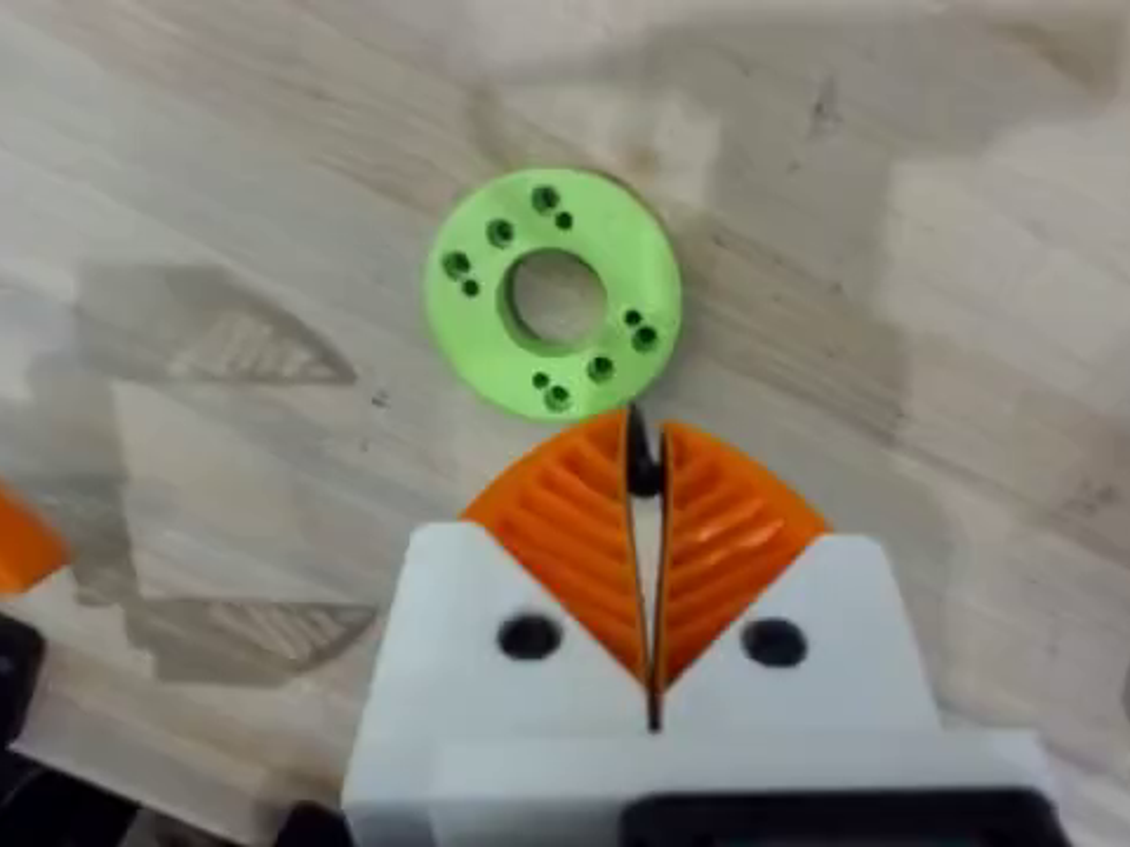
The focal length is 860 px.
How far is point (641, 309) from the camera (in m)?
0.292
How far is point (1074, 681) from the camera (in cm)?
35.5
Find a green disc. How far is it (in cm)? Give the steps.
Position in the image: (540, 210)
Endpoints: (427, 295), (679, 295)
Size in the image = 679 - 427 = 252 px
Real size ≈ 8.6 cm
Depth = focal length * real size / size in the image = 860 * 8.6 / 252 = 29.3 cm
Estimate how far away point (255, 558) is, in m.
0.357
